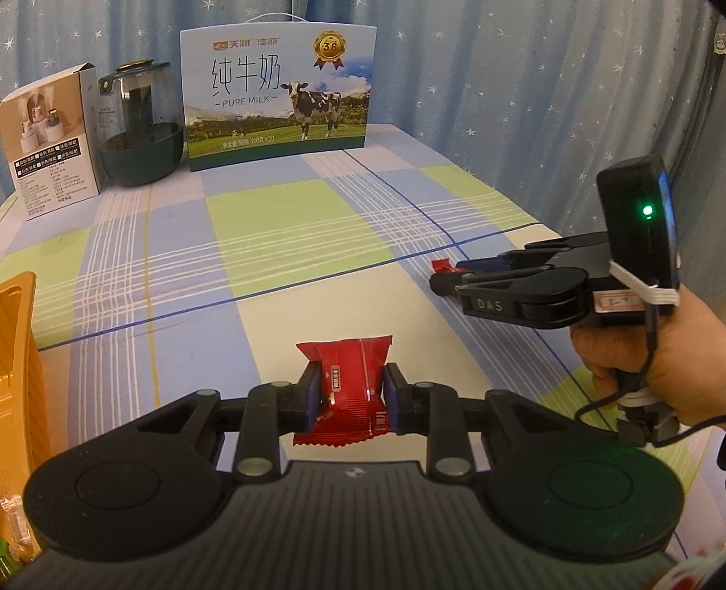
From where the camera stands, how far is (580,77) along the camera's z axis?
2.076 feet

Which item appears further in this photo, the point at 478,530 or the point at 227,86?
the point at 227,86

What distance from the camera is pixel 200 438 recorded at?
2.77 inches

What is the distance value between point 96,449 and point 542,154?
1069 mm

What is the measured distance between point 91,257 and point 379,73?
2.038 feet

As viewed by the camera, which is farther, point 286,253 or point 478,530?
point 286,253

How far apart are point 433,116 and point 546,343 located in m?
0.604

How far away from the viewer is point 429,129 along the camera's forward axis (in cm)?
69.6

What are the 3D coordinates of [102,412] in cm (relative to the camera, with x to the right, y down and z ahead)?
(-16.4, 8.2, 16.4)

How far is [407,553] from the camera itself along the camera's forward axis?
0.128 feet

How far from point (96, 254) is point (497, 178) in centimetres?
85.8

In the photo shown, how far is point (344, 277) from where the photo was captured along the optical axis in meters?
0.282

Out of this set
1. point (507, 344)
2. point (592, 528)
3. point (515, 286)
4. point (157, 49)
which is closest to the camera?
point (592, 528)

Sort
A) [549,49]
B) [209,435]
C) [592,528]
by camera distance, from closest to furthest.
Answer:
[592,528] → [209,435] → [549,49]

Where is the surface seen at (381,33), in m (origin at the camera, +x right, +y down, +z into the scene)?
(0.052, -0.504, 0.539)

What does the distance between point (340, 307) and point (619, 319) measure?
19.3 cm

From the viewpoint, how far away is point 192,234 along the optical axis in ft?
0.997

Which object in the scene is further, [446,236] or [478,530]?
[446,236]

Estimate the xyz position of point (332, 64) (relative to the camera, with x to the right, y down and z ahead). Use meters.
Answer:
(-0.032, -0.309, 0.399)

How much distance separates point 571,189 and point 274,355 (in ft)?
3.367

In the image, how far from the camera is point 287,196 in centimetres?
37.3

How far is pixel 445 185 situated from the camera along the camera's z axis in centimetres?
43.5

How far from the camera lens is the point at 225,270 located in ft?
0.897
